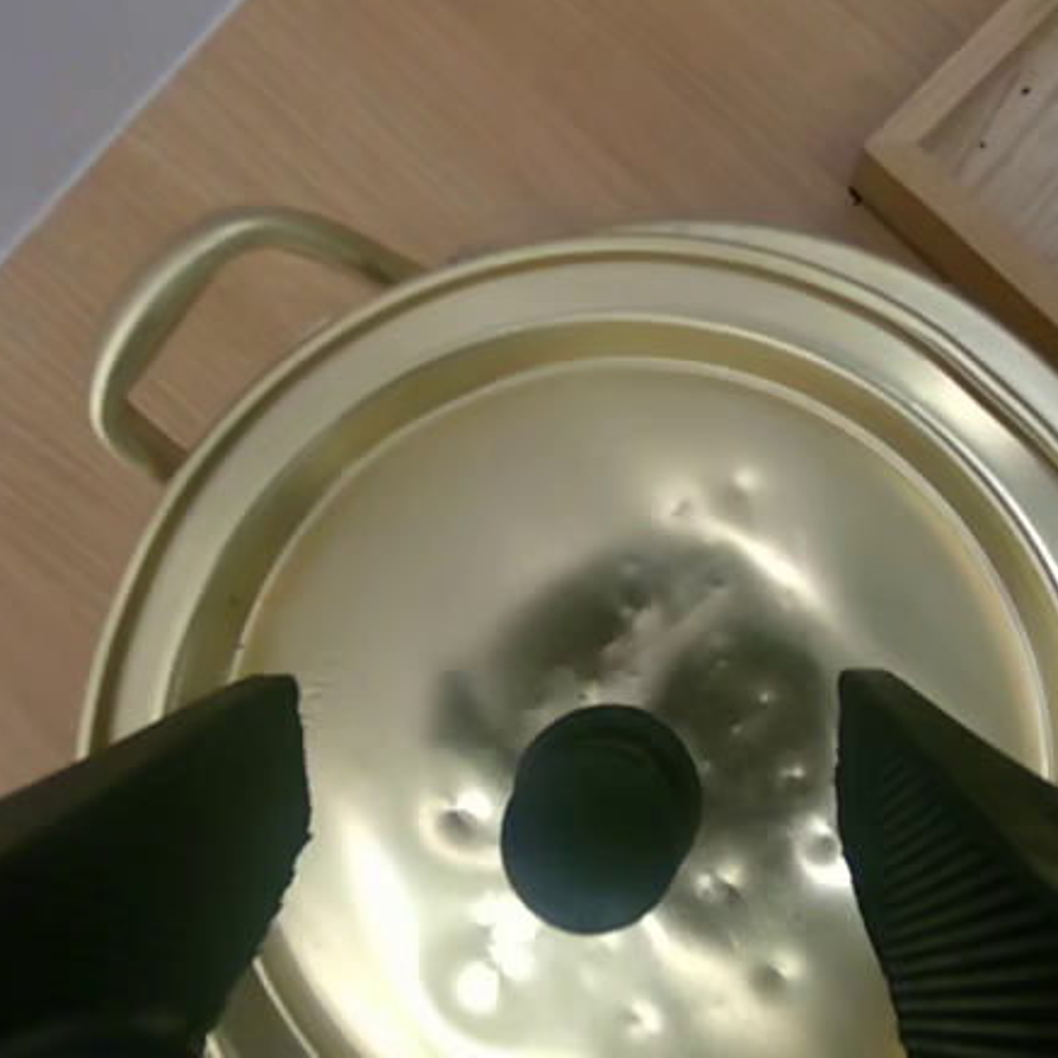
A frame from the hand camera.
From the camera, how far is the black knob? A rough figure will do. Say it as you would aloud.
Twelve centimetres
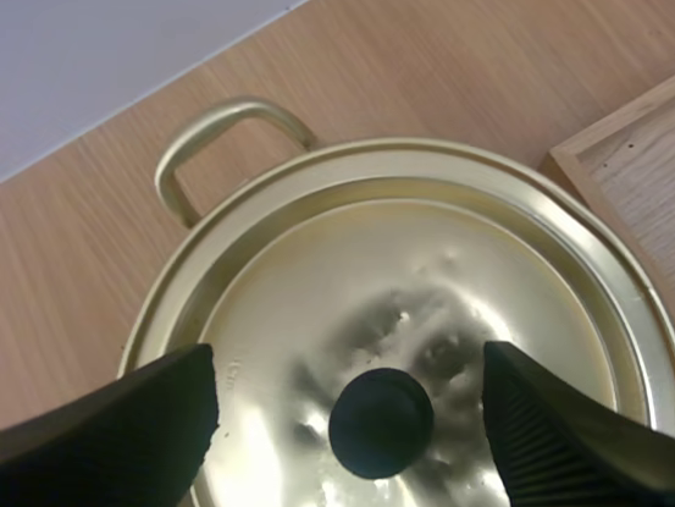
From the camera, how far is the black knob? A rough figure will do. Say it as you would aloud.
Twelve centimetres
